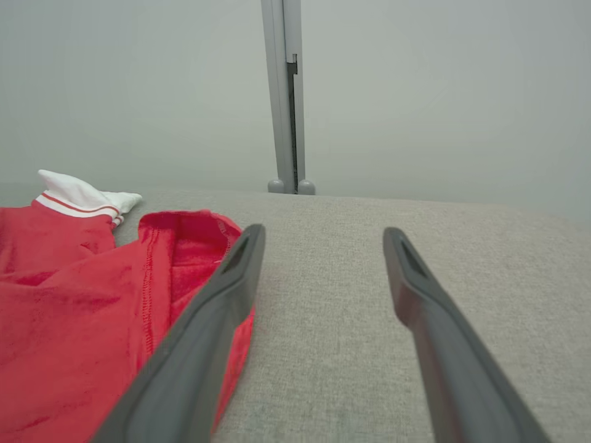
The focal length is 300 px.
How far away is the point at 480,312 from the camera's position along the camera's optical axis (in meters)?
0.21

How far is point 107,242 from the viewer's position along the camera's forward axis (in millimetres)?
290

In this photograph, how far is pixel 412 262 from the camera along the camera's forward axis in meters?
0.09

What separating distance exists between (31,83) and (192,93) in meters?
0.38

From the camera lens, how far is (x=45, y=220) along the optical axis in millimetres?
343

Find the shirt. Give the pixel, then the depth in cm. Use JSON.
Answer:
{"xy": [46, 296], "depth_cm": 22.0}

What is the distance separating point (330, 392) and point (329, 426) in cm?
1.8

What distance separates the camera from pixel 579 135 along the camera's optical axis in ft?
1.56

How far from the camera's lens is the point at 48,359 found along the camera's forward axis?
0.19 m

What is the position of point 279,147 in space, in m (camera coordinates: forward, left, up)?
(0.640, 0.032, 0.157)

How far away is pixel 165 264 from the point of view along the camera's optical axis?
9.58 inches

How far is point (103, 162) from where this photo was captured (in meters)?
0.76

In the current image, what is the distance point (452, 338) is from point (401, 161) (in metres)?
0.57

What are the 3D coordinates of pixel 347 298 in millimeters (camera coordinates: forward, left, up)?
(232, -41, -60)

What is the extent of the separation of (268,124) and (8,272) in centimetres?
45.9

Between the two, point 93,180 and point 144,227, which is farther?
point 93,180

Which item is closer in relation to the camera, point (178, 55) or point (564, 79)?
point (564, 79)

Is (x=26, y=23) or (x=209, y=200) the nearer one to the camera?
(x=209, y=200)
